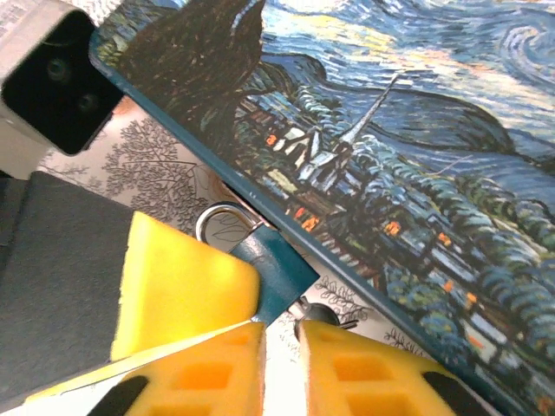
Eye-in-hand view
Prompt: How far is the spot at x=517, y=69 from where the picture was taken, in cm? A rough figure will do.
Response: 7

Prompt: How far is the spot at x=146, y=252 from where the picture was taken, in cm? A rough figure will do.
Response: 8

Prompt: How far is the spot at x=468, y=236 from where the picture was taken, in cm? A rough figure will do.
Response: 7

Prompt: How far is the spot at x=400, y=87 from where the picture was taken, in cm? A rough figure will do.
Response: 8

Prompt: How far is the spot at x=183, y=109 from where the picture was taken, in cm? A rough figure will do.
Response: 10

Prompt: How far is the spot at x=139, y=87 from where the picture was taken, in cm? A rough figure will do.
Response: 11

